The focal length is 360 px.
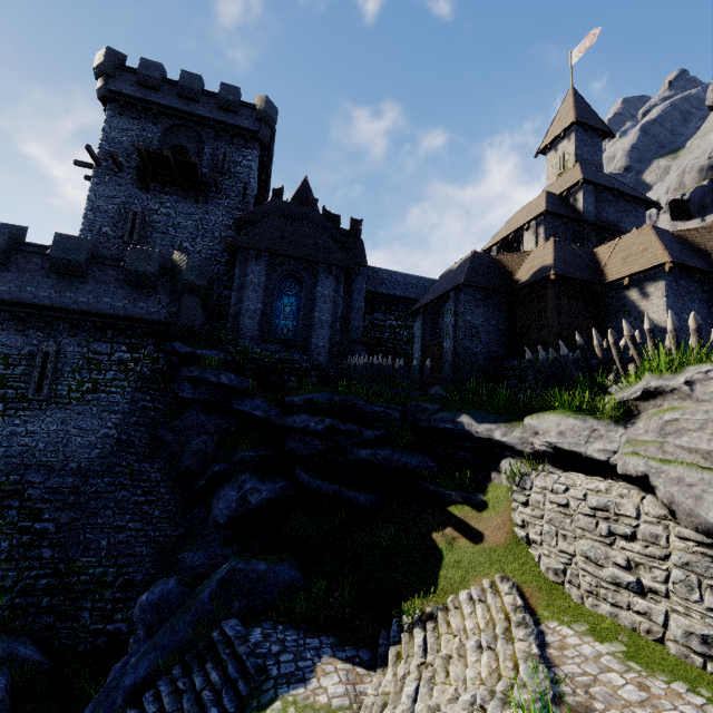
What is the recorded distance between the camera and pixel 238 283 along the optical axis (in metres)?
19.0

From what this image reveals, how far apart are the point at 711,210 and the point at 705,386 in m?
80.1

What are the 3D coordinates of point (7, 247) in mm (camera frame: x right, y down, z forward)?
(-15407, -4792, 15727)

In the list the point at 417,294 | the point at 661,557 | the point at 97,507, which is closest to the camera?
the point at 661,557

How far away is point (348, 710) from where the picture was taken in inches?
281

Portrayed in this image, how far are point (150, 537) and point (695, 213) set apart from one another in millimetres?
88848

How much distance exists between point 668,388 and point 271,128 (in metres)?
29.2

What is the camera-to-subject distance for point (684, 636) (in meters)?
6.34

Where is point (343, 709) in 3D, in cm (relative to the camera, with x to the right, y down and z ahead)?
(-26, 707, 715)

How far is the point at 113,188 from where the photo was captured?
2312cm

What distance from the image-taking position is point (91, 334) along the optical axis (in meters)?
16.8

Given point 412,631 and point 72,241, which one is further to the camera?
point 72,241

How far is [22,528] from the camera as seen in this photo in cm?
1471

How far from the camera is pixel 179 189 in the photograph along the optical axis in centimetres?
2433

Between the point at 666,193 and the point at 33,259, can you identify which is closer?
the point at 33,259

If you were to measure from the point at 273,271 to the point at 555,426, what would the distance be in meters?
15.6

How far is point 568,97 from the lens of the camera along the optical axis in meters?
31.1

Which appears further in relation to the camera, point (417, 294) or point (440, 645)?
point (417, 294)

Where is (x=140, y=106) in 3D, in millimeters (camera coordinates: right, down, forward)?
(-14512, -16837, 24000)

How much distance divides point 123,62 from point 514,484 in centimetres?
3405

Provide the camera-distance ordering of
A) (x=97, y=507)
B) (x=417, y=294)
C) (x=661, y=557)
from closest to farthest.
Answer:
(x=661, y=557) < (x=97, y=507) < (x=417, y=294)

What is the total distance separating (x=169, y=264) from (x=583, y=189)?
91.1 ft

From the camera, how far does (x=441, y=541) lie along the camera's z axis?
36.2 feet
